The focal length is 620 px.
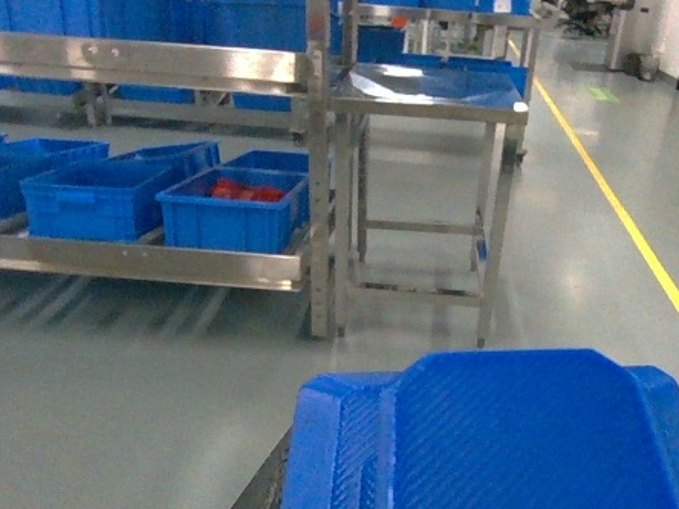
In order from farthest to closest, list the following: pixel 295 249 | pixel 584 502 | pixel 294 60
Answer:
pixel 295 249 > pixel 294 60 > pixel 584 502

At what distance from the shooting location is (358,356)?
195.4 centimetres

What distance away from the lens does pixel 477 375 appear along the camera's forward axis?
0.069m

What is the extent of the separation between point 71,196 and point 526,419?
194.9 centimetres

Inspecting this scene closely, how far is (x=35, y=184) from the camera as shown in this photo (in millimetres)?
1849

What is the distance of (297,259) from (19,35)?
33.34 inches

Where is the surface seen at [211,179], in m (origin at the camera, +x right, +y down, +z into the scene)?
(-0.415, -0.245, 2.129)

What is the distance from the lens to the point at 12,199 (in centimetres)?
204.4

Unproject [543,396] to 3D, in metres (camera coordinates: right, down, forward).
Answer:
(0.023, 0.016, 0.067)

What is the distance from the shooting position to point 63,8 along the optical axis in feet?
5.347

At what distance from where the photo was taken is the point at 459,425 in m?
0.066

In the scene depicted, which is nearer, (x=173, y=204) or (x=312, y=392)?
(x=312, y=392)

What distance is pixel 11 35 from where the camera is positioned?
160.4cm

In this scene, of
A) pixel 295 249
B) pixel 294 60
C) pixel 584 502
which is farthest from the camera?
pixel 295 249

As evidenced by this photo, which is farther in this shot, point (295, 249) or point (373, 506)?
point (295, 249)

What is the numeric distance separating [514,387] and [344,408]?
2.1 centimetres

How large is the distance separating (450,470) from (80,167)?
2.285 m

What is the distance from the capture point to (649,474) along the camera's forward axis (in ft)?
0.199

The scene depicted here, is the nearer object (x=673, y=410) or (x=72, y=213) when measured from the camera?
(x=673, y=410)

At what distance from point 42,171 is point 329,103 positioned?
1047 millimetres

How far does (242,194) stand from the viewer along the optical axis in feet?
6.957

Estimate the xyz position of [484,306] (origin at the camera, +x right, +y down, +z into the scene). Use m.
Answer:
(0.459, 0.166, 1.928)
